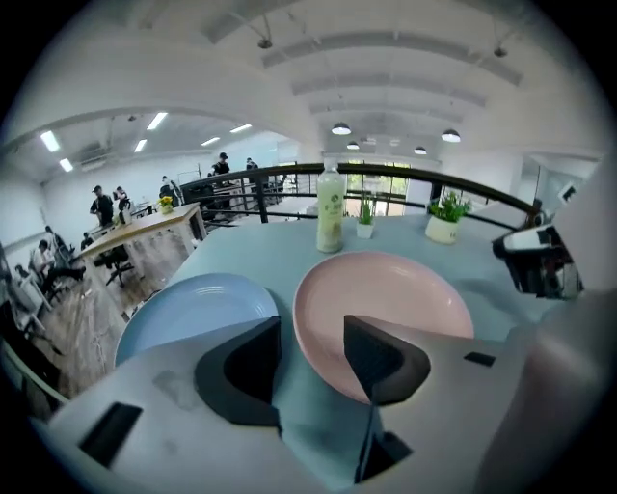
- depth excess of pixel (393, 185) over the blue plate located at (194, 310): 550 centimeters
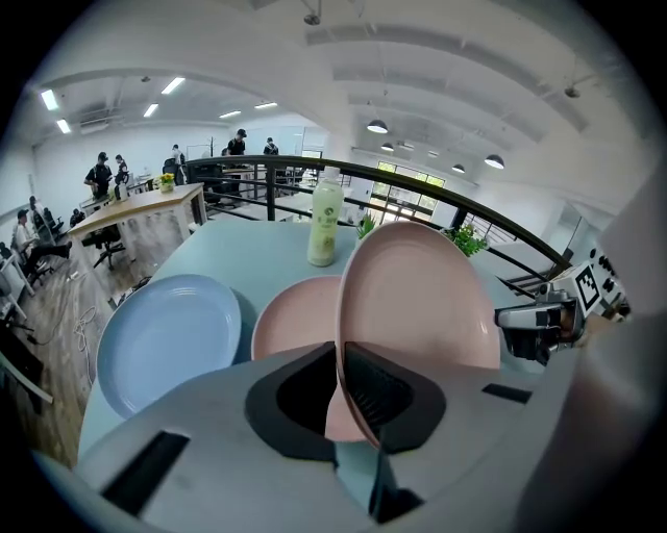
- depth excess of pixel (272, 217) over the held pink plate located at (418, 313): 117 centimeters
